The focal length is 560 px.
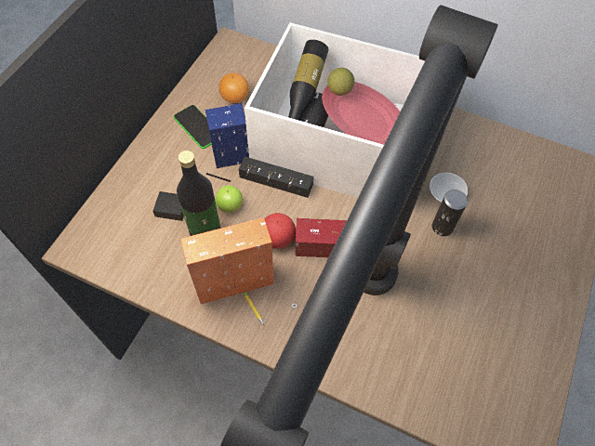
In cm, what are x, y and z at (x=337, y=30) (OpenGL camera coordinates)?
(11.9, 56.9, -165.9)

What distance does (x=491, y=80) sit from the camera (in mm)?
1565

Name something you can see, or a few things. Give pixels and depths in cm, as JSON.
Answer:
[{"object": "box", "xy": [317, 236], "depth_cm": 127.9}, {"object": "bowl", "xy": [446, 184], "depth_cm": 143.8}, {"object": "ball", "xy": [340, 81], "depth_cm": 134.4}, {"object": "can", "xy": [449, 212], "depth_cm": 127.1}]

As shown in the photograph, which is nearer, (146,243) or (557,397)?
(557,397)

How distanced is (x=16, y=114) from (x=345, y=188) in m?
0.74

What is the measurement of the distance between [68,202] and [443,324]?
0.94 metres

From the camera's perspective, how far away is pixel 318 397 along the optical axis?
1.99 meters

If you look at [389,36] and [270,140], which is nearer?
[270,140]

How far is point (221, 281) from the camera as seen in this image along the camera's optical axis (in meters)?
1.20

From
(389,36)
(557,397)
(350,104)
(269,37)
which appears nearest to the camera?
(557,397)

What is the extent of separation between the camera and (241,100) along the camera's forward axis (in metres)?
1.54

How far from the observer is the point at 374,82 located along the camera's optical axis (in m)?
1.48

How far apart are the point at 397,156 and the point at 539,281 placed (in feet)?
2.41

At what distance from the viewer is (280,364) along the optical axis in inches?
28.12

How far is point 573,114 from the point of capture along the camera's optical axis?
1538 mm

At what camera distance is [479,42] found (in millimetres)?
785

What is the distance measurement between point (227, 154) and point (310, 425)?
3.424ft

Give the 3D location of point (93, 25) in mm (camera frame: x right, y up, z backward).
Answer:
(-442, 428, -1219)
